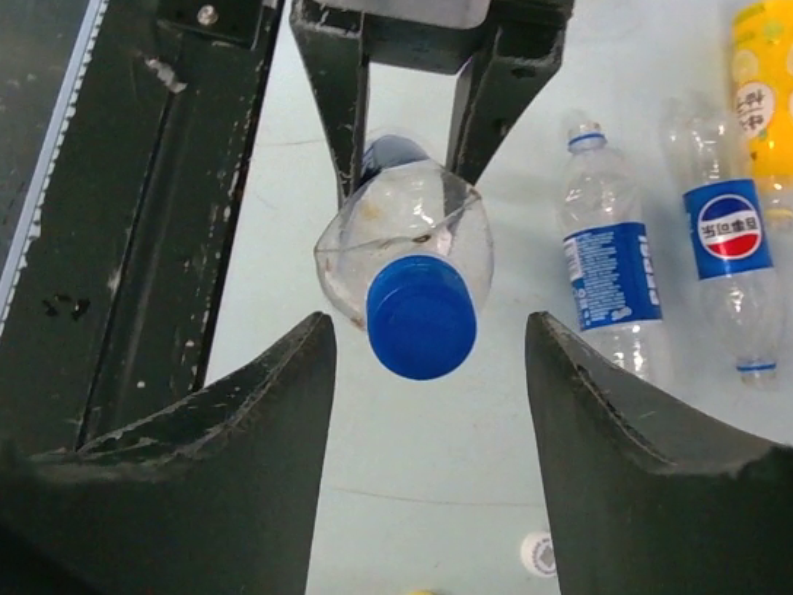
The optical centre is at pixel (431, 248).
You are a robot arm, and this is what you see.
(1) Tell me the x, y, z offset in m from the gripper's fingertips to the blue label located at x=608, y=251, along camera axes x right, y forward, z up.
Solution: (0.134, 0.323, 0.016)
